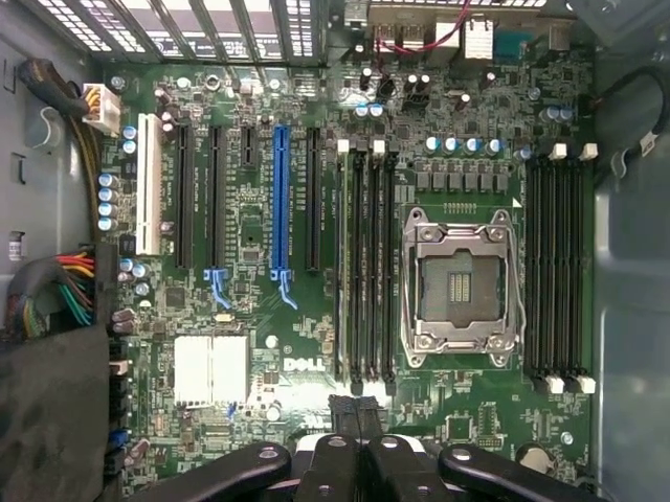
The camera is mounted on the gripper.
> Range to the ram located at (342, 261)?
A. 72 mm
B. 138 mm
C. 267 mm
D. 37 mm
C
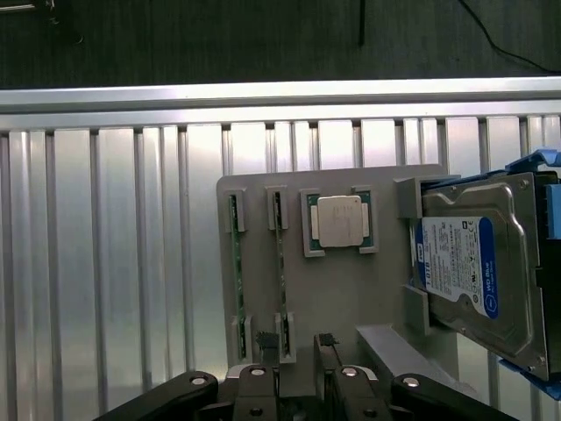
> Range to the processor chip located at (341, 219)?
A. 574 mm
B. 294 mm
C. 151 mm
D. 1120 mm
B
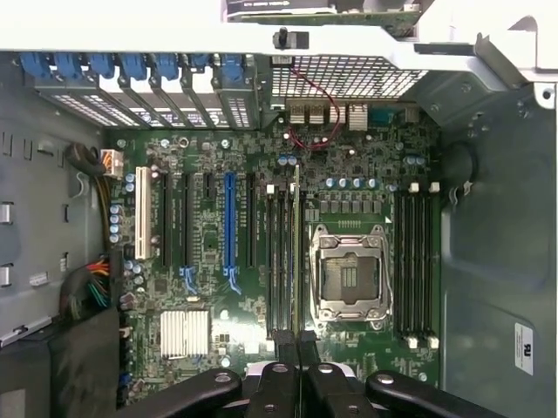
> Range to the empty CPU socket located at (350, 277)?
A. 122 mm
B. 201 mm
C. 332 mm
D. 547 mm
C
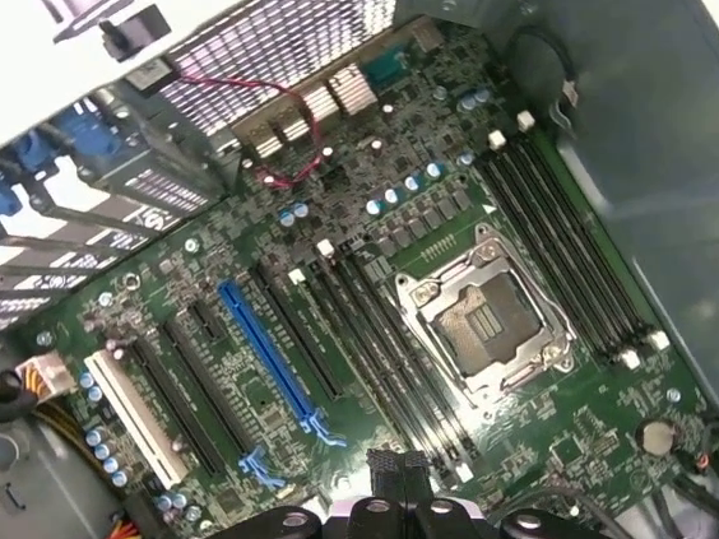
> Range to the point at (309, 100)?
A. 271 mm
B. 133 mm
A
